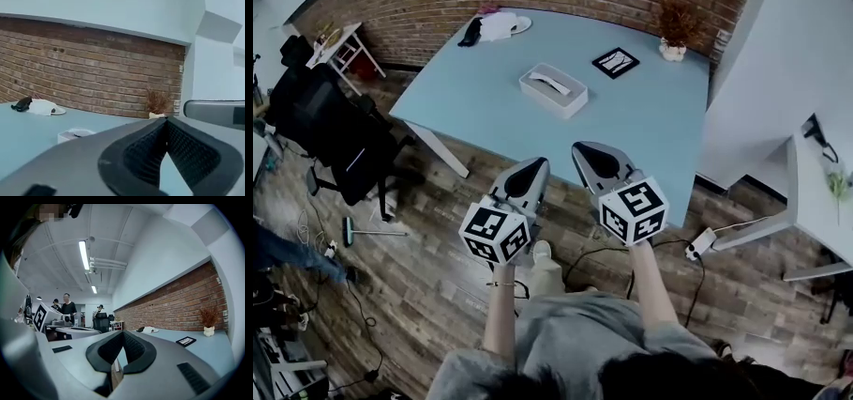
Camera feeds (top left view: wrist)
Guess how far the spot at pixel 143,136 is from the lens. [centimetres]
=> The depth is 8.8 cm.
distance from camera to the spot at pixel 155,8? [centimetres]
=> Roughly 75.8 cm from the viewpoint.
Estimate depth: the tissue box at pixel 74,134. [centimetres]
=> The camera is 50.5 cm from the tissue box at pixel 74,134.
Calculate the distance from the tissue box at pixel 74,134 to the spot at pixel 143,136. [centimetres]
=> Roughly 47.9 cm in a straight line.
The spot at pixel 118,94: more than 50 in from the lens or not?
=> Nope.
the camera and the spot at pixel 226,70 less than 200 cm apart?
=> Yep.
